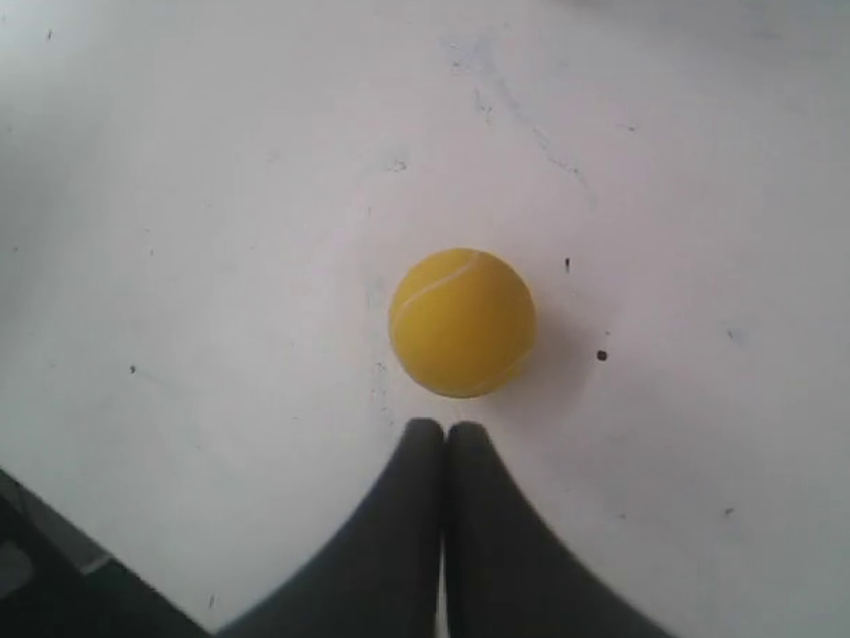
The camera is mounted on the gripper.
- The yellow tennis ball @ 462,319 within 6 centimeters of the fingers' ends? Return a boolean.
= false
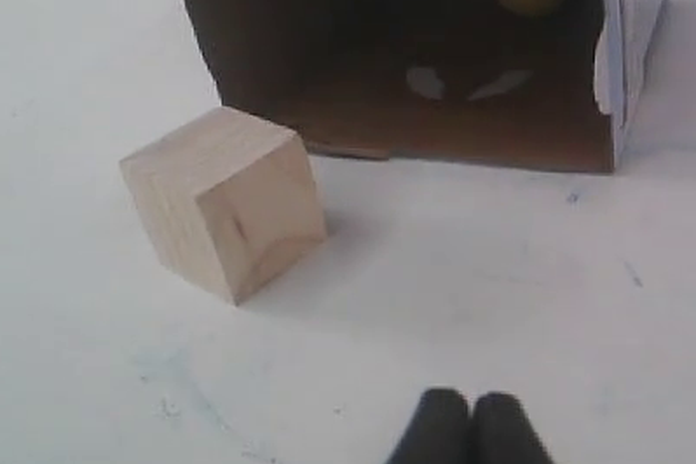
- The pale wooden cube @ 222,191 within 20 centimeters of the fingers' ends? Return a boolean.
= false
